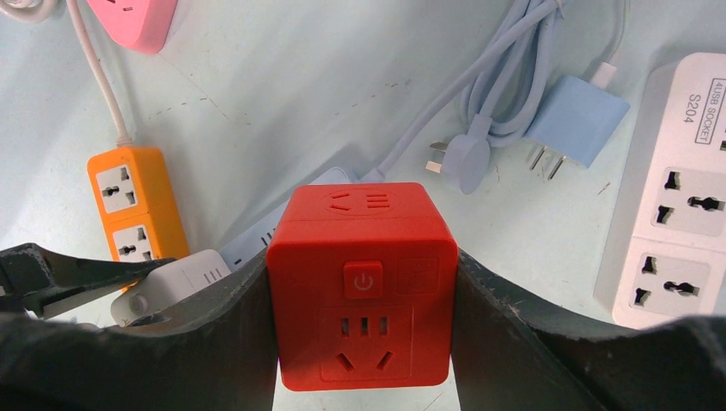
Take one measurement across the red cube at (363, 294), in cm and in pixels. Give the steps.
Physical size ≈ 7.6 cm
Opposite edges: (360, 184), (366, 387)
Size in the image = √((366 - 360)² + (387 - 184)²) = 203 px
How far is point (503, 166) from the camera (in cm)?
25.2
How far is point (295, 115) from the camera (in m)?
0.283
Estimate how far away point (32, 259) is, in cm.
15.6
